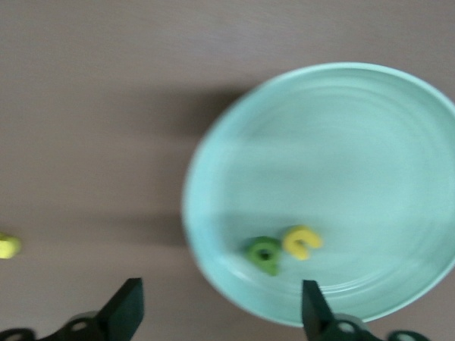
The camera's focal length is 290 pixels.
> Compute the x-y correction (tool frame, no approach) needed to point the gripper at the blue plate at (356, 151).
8.9 centimetres right and 7.6 centimetres up to line up with the blue plate.
> find the forward offset of the blue plate from the fingertips along the gripper's pointing direction
About 4.6 centimetres along the axis.
